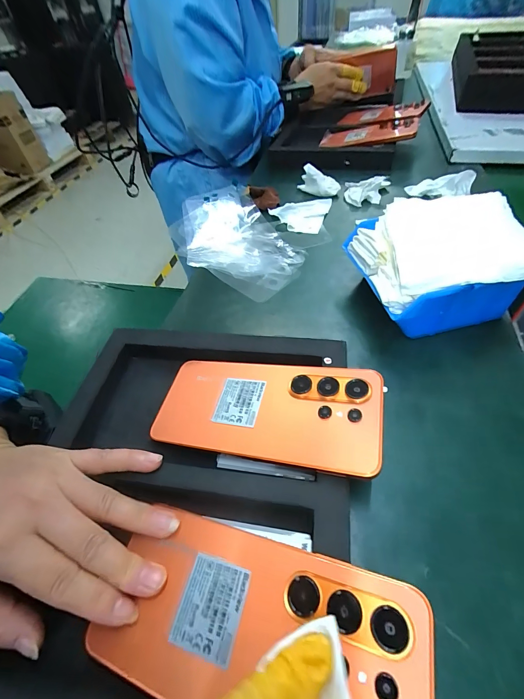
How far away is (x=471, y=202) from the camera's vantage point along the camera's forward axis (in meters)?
0.307

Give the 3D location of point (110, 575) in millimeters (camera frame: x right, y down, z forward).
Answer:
(-83, 124, 170)

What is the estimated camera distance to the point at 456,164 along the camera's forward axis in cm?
53.0

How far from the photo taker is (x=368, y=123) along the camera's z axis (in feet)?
1.971

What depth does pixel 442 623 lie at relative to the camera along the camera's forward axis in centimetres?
17.3

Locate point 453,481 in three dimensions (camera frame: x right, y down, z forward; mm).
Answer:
(133, 92, 215)

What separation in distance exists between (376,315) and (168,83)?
64.5 cm

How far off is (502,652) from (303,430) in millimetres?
151

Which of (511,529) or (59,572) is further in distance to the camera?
(511,529)

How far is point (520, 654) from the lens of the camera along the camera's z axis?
16.2 cm

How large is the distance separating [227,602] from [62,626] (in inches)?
4.08

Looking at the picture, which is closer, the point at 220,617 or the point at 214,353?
the point at 220,617

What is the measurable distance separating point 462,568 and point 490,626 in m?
0.026

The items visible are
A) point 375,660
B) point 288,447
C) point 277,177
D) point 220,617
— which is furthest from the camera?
point 277,177

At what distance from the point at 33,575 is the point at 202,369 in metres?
0.163

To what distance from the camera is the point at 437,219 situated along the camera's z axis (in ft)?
1.049

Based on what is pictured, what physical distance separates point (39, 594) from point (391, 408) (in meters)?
0.253

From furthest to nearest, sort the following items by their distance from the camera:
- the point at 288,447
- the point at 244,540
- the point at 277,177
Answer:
the point at 277,177, the point at 288,447, the point at 244,540

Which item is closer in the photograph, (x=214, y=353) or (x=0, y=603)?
(x=0, y=603)

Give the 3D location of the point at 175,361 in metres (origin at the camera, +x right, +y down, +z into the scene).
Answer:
(-0.083, 0.011, 0.295)

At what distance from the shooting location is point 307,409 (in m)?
0.220

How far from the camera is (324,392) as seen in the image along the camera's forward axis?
0.223 metres

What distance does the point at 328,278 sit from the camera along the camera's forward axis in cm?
37.4
